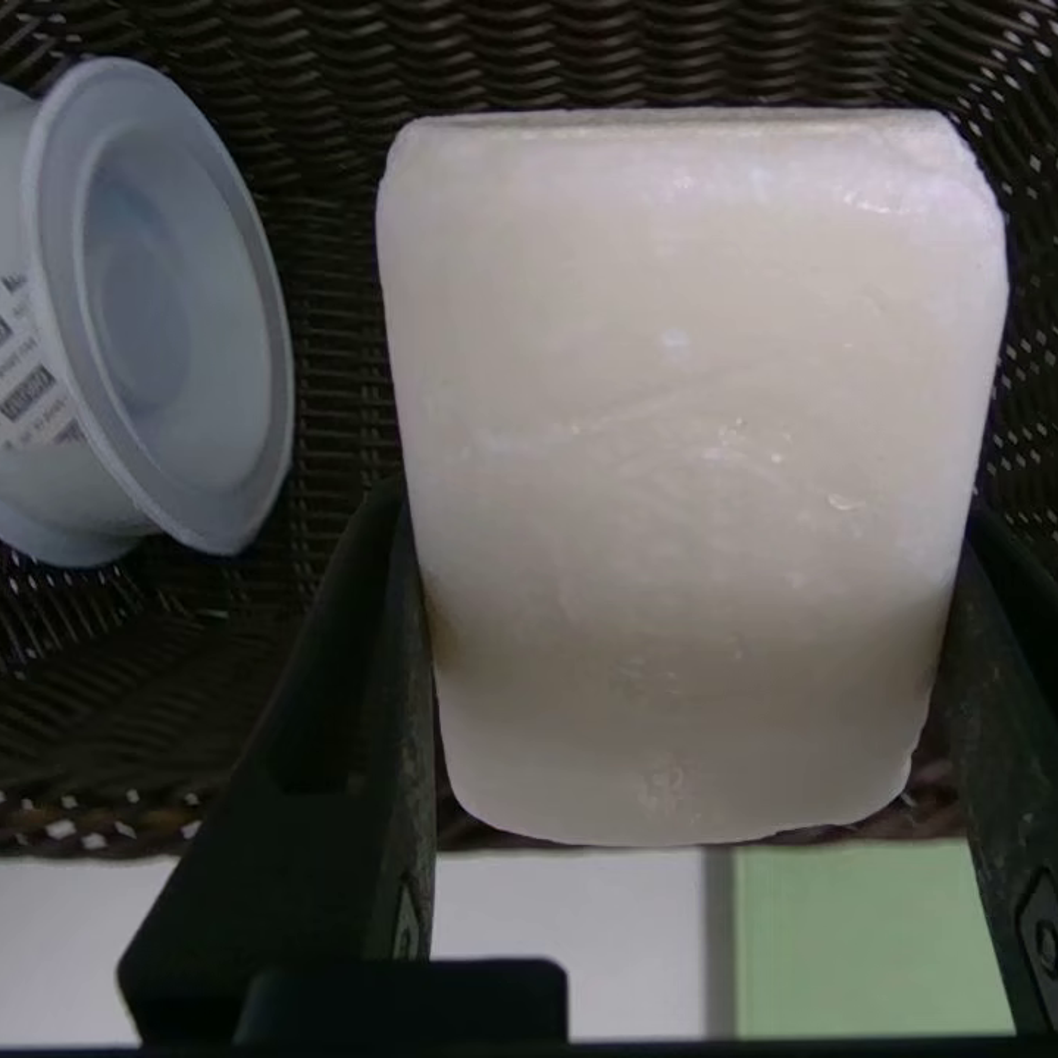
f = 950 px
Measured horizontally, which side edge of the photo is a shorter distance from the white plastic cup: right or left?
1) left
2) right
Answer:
1) left
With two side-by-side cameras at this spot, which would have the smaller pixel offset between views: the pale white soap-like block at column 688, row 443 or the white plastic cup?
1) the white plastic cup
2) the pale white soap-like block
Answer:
1) the white plastic cup
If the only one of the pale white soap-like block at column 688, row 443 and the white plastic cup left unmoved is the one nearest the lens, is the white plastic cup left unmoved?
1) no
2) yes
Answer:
1) no
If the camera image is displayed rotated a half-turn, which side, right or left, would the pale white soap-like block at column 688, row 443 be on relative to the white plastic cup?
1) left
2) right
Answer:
1) left
